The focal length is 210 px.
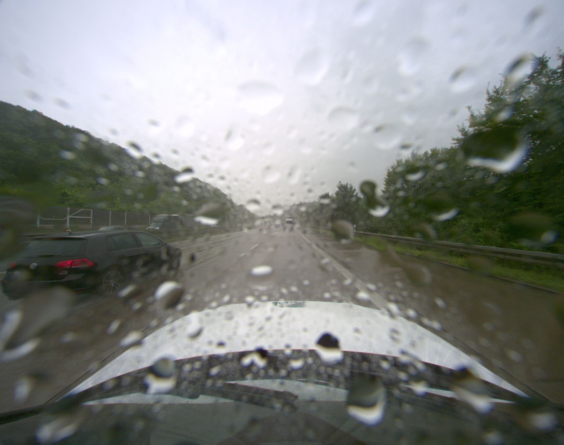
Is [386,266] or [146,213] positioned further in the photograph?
[146,213]

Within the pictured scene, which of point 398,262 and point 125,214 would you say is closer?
point 398,262

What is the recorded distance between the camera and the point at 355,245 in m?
19.2

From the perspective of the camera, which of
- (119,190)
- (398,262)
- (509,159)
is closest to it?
(398,262)

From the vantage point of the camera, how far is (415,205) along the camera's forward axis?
15.9 metres

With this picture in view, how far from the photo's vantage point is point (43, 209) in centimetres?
3127

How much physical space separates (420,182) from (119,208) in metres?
54.8

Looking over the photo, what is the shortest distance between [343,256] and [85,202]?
47.6 metres

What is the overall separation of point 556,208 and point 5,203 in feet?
163

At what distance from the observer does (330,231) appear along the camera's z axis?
2867 cm

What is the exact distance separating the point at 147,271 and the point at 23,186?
86.7 metres

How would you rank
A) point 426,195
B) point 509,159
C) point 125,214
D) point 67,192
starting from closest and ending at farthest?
point 509,159, point 426,195, point 67,192, point 125,214

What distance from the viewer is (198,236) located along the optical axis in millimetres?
25442

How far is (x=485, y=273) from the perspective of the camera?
5.79 metres

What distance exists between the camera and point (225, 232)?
35.5 m

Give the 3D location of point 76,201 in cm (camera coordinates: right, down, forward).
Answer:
(-3791, -360, 3820)

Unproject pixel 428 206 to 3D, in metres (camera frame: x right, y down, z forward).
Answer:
(10.09, -1.02, 14.94)

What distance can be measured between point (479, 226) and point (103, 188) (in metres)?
71.2

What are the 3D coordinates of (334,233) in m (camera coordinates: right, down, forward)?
(5.80, 1.48, 25.24)

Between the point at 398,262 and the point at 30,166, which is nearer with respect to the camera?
the point at 398,262

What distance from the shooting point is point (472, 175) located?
1090cm

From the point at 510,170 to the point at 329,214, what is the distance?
37.2 metres

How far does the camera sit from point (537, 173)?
812 centimetres
